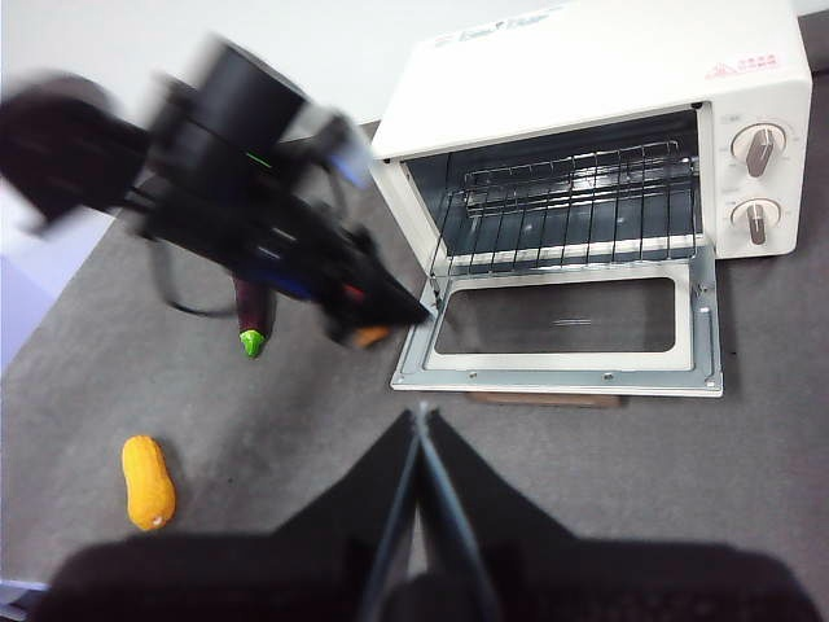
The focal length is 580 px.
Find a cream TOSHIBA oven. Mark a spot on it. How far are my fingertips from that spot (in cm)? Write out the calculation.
Where the fingertips would meet: pixel (424, 421), depth ≈ 13.4 cm
Cream TOSHIBA oven: pixel (577, 152), depth ≈ 68.0 cm
Forward = object depth − fingertip depth = 68.0 − 13.4 = 54.6 cm
Right of the fingertips ≈ 17.7 cm
Down from the fingertips ≈ -20.8 cm
Distance = √(forward² + right² + down²) = √(54.6² + 17.7² + (-20.8)²) = 61.0 cm
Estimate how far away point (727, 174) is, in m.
0.470
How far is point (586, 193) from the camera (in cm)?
63.6
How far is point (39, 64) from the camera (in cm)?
101.8
